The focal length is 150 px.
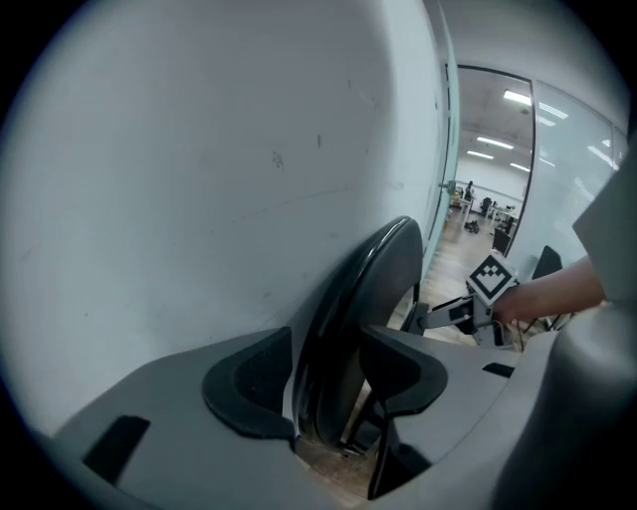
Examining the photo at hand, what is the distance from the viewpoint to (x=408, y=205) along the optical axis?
31.7 centimetres

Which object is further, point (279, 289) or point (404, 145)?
point (404, 145)

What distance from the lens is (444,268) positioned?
5.739 ft

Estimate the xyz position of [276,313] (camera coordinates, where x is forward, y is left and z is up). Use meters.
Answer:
(0.089, 0.029, -0.036)

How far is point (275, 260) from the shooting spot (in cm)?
7.5

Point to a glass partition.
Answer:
(452, 149)

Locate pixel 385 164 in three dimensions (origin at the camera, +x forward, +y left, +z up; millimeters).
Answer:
(148, -71, 103)

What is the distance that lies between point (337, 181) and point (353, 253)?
0.068m

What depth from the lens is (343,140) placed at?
8.4 cm

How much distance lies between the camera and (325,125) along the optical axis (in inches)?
2.68

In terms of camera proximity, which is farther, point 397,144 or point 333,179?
point 397,144

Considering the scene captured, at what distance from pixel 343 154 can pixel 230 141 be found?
0.073m

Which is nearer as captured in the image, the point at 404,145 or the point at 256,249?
the point at 256,249

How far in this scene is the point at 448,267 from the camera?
1.774m

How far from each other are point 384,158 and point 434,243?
92.3 centimetres

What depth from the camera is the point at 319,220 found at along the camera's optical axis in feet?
0.304

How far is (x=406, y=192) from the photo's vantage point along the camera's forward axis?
0.266 meters

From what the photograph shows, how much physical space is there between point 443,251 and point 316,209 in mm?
2938
